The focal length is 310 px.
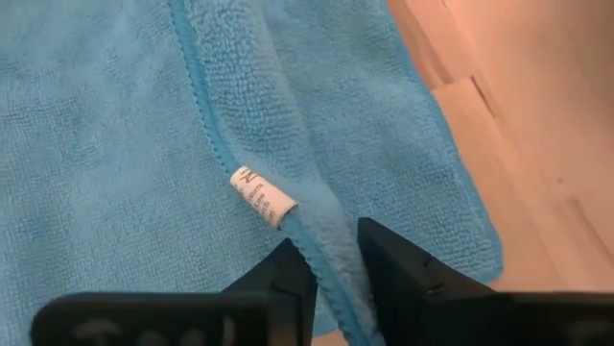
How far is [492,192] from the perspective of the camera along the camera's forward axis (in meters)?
0.13

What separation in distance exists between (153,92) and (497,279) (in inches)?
6.36

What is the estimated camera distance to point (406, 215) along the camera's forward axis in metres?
0.12

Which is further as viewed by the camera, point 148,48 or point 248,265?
point 148,48

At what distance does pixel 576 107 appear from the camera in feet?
0.43

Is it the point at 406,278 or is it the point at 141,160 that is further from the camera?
the point at 141,160

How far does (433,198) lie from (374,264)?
46 mm

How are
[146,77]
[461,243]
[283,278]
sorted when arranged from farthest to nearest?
1. [146,77]
2. [461,243]
3. [283,278]

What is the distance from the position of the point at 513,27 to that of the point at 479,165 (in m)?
0.07

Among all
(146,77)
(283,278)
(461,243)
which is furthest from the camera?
(146,77)

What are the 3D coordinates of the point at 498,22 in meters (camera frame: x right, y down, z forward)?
(0.087, -0.070, 0.141)

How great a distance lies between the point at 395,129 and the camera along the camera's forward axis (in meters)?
0.13

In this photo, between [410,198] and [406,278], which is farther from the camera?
[410,198]

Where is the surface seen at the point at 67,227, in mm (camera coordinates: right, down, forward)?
(-100, 22, 128)

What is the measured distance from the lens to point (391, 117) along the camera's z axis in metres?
0.13

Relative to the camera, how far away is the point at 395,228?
0.394 ft

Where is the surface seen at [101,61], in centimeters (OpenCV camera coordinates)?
(-9.6, -5.2, 14.3)

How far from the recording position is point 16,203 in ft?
0.42

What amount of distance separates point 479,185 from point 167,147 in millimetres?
131

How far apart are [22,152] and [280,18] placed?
0.13 m

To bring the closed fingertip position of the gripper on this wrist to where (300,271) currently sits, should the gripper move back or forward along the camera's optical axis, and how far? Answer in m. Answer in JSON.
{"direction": "back", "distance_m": 0.039}

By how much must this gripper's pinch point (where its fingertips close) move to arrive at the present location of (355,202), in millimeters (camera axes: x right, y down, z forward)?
(8, -8, 14)

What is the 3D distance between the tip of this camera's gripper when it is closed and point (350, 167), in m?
0.03

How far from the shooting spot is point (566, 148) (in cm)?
12.7

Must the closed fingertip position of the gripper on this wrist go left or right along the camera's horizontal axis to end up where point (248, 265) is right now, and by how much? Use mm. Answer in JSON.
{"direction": "left", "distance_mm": 34}

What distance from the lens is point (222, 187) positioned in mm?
127

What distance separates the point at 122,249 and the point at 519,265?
15.7cm
